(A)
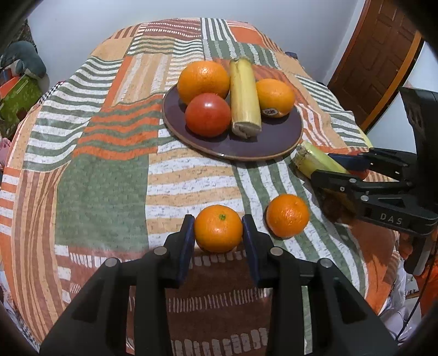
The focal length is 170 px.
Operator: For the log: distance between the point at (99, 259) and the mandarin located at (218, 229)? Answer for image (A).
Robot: about 0.103 m
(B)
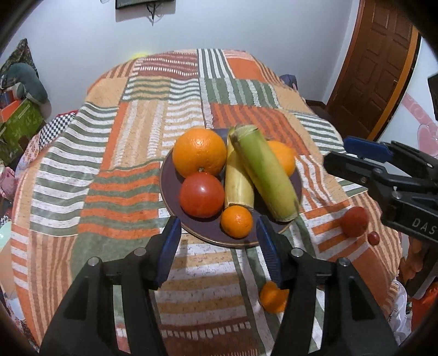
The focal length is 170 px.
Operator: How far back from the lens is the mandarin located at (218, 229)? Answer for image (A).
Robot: about 0.102 m
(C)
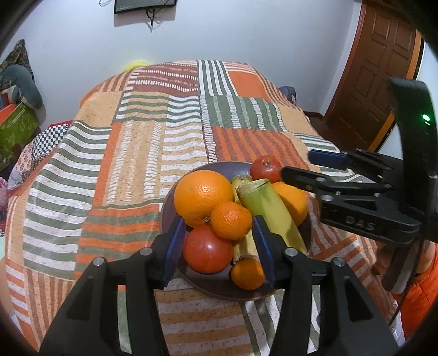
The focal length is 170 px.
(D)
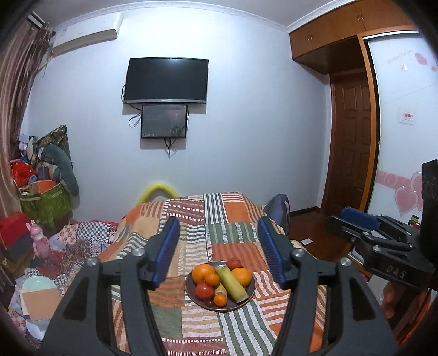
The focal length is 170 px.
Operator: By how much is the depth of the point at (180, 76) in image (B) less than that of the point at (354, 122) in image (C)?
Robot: 0.996 m
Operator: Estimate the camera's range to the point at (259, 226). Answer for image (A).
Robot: about 0.138 m
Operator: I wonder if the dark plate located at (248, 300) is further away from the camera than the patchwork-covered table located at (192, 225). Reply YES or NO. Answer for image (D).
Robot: NO
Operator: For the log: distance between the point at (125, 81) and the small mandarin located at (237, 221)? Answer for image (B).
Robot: about 0.447 m
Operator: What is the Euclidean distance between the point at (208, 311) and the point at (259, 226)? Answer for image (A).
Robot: about 0.082 m
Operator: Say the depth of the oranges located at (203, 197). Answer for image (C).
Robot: about 0.159 m
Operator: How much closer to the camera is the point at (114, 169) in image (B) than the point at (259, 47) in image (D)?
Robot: 1.213 m
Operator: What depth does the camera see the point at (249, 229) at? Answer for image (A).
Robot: about 0.099 m
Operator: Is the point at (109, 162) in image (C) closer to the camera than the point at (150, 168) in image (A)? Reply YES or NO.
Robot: NO
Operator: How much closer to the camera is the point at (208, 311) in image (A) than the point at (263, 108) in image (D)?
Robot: 1.531 m
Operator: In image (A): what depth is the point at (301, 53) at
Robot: about 1.281 m
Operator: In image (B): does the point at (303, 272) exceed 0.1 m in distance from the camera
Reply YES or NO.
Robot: NO
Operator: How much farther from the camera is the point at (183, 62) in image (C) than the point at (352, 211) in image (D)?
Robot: 0.318 m
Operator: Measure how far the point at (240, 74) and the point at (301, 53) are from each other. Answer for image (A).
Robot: about 1.829 m
